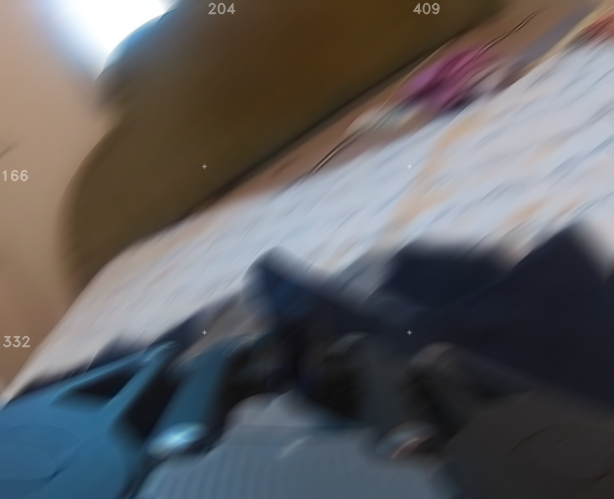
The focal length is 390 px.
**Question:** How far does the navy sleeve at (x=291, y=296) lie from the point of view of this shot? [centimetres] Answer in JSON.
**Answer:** {"answer_cm": 14.5}

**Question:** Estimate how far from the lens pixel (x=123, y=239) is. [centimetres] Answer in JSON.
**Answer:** {"answer_cm": 99.9}

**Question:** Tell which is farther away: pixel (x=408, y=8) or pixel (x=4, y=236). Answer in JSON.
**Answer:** {"answer": "pixel (x=408, y=8)"}

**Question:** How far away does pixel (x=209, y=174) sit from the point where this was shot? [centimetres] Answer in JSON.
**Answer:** {"answer_cm": 106.8}

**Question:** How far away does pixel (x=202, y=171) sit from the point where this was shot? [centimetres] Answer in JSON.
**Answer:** {"answer_cm": 105.9}

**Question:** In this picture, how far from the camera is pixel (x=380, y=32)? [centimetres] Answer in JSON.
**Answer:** {"answer_cm": 121.0}

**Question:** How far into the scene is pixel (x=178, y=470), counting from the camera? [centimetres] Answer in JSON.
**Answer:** {"answer_cm": 4.9}

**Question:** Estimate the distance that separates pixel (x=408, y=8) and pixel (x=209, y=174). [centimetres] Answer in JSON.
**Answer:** {"answer_cm": 97.9}

